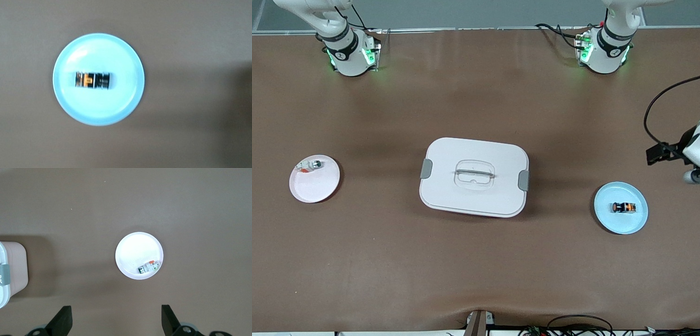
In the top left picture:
<question>Find the distance between the switch near (93, 79) and the camera. [mm]</question>
<answer>424 millimetres.</answer>
<question>Tell me how wide the plate near (99, 109) is. [mm]</question>
<answer>186 millimetres.</answer>
<question>Tell me how far into the scene the plate near (99, 109) sits, measured from the camera. [mm]</question>
<answer>466 millimetres.</answer>
